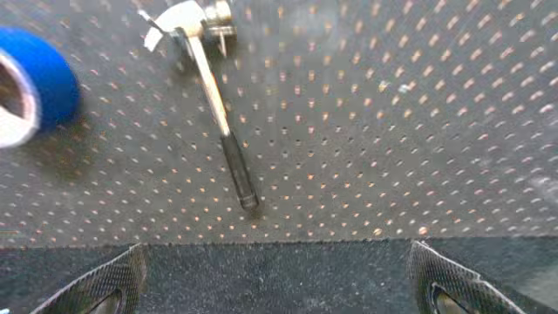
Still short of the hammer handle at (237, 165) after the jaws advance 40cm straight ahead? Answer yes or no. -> No
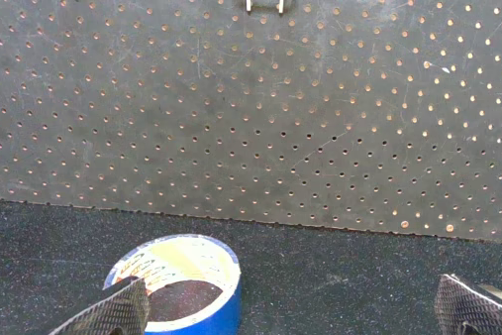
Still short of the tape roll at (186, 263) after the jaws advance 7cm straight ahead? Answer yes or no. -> Yes
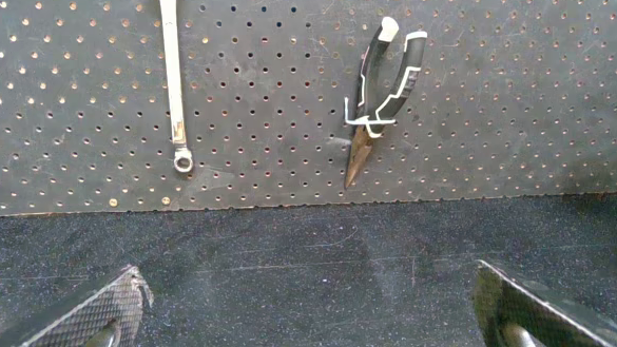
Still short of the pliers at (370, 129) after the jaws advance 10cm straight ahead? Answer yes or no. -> Yes
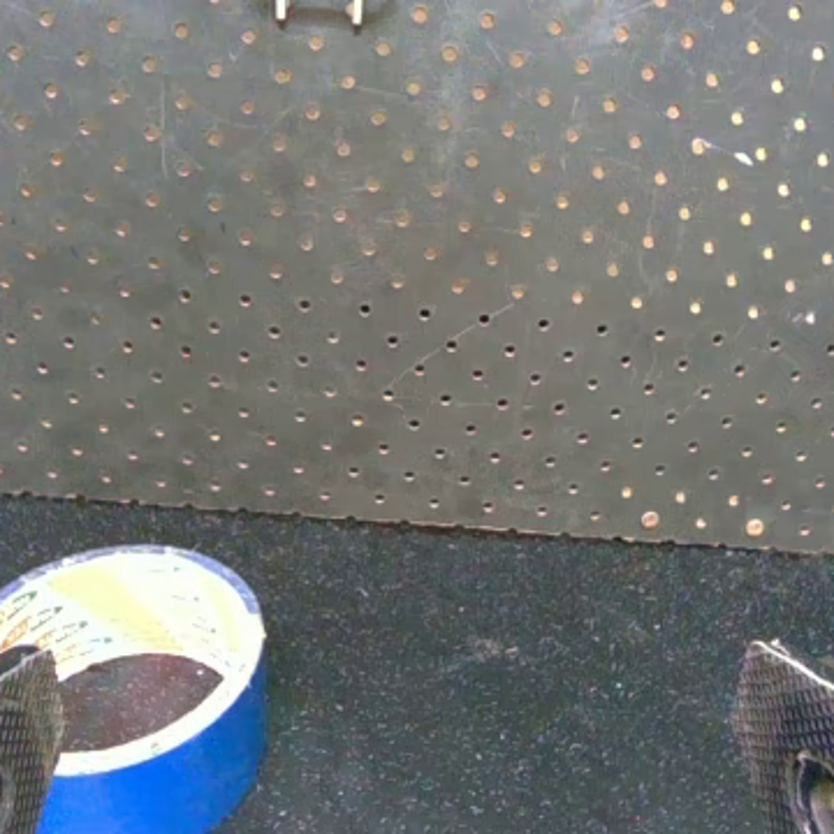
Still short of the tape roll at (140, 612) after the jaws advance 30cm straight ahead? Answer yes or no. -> No
